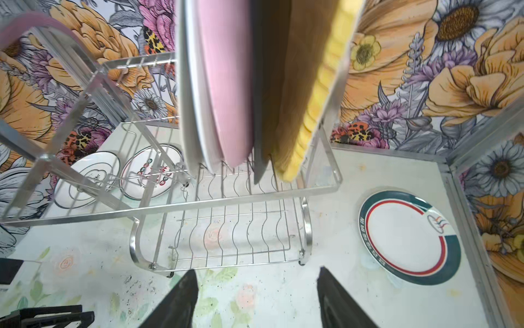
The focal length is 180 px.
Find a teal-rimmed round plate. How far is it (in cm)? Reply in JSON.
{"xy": [408, 236], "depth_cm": 42.9}
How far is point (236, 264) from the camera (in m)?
0.426
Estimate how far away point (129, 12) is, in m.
0.450
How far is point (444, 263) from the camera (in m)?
0.389
